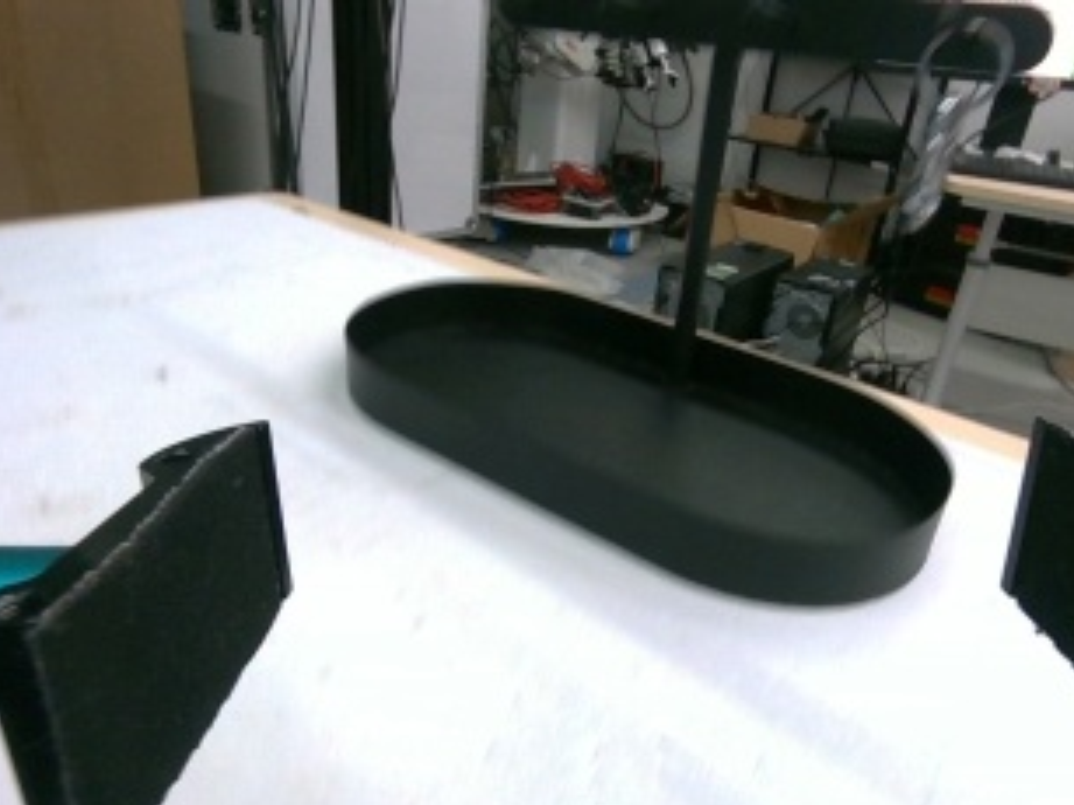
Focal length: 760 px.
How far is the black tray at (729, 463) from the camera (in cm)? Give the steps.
Real span ~ 28.3 cm
Opposite edges: (347, 336), (932, 537)
Span in the image = sqrt((932 - 347)**2 + (537 - 336)**2) = 619 px
Depth = focal length * real span / span in the image = 760 * 28.3 / 619 = 34.7 cm
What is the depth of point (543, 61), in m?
2.91
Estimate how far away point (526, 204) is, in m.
2.93
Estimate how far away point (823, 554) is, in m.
0.25
